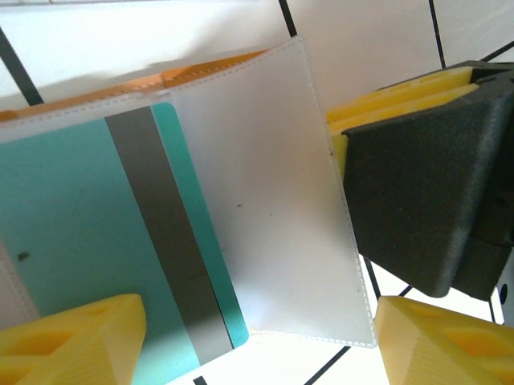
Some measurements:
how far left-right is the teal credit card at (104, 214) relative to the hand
Approximately 5 cm left.

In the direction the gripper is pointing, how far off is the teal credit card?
The teal credit card is 1 cm ahead.

